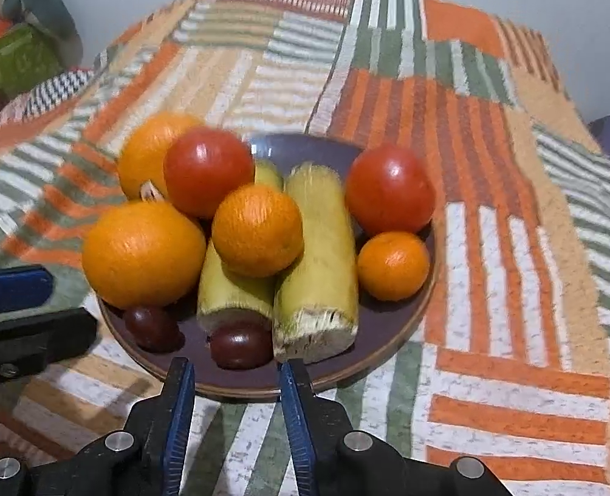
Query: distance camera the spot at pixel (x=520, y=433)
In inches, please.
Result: approx. 5.4 in
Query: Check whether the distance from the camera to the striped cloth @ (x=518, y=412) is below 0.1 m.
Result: no
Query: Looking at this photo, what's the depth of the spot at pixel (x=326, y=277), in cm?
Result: approx. 15.3 cm
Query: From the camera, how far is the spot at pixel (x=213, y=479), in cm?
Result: approx. 12.3 cm
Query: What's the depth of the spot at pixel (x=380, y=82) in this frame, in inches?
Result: approx. 13.7 in
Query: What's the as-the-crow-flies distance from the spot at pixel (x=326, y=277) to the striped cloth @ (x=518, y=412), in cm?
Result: approx. 11.3 cm
